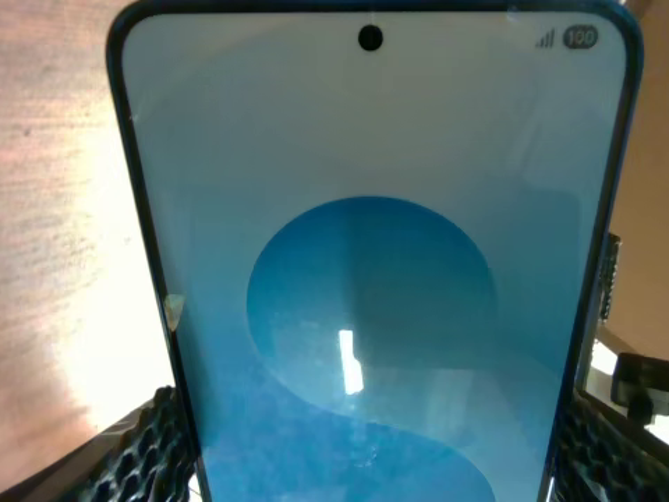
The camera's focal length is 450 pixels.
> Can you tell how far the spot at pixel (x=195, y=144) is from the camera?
~7.3cm
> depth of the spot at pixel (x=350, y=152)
~7.1cm
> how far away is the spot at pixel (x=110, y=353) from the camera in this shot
~26.9cm
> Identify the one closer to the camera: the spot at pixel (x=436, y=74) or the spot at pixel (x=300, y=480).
the spot at pixel (x=436, y=74)
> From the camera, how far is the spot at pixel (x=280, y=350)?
~8.6cm
